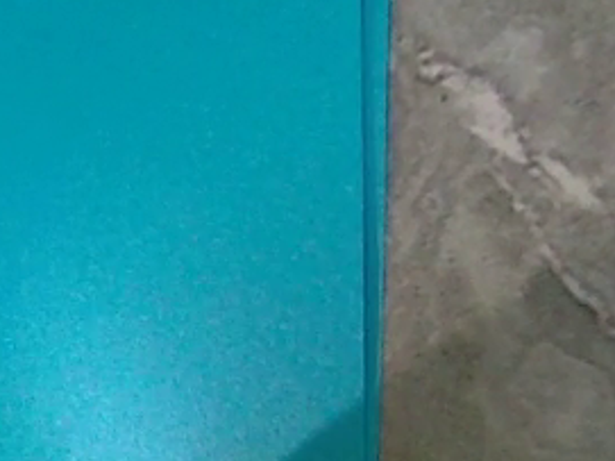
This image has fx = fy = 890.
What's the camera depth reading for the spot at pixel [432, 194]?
3.0 in
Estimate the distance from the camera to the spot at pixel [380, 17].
3.0 in
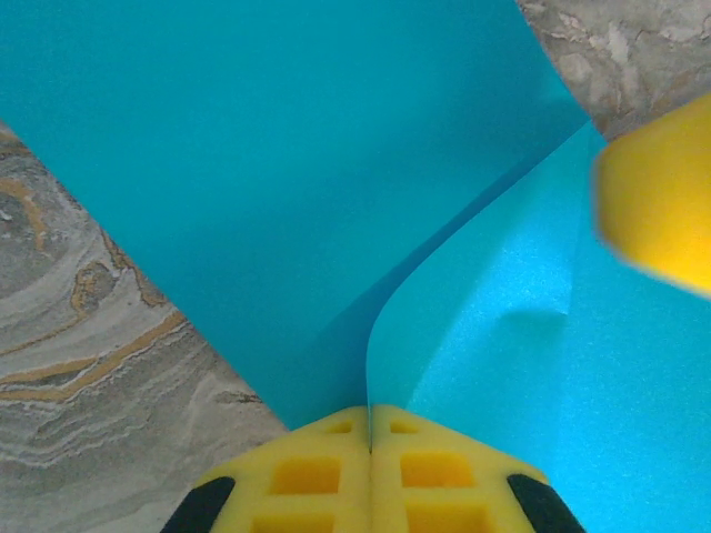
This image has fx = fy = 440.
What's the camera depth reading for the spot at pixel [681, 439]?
4.3 in
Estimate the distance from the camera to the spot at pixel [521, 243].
3.8 in
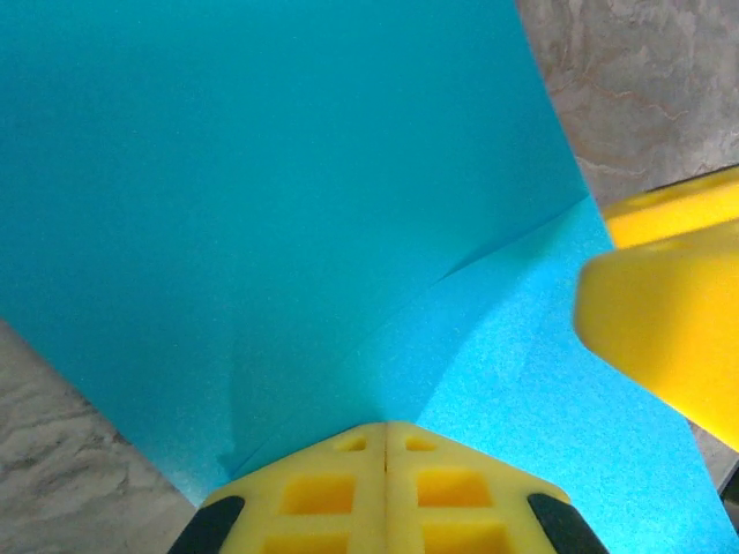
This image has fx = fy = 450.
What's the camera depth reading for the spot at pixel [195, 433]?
2.7 in
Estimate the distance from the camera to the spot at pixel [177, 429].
2.7 in
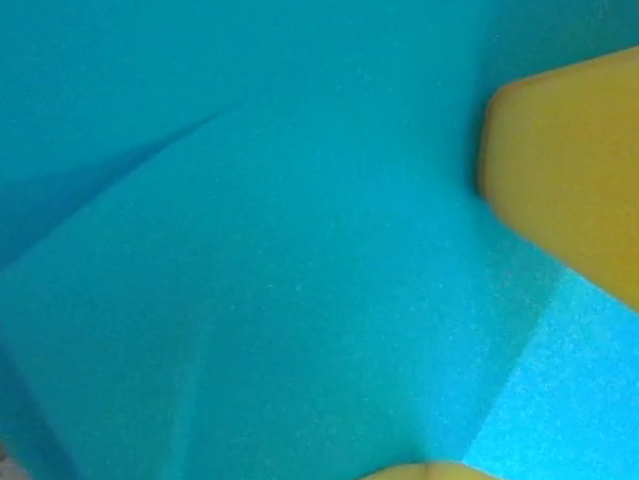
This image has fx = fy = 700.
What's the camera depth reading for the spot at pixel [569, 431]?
4.3 in
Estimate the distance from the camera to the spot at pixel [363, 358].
3.2 in
